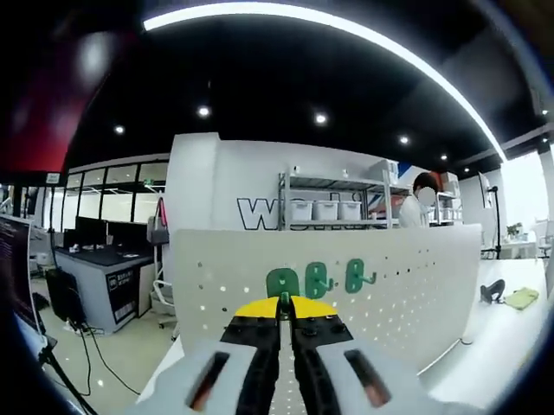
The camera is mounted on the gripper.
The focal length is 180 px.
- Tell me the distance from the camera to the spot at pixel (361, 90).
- 197 centimeters.
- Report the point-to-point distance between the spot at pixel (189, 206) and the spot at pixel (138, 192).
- 163 centimeters.
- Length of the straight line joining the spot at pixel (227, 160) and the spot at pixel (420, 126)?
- 351 centimeters.
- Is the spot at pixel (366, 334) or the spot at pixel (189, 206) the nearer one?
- The spot at pixel (366, 334).
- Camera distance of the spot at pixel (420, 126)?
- 239 centimeters.
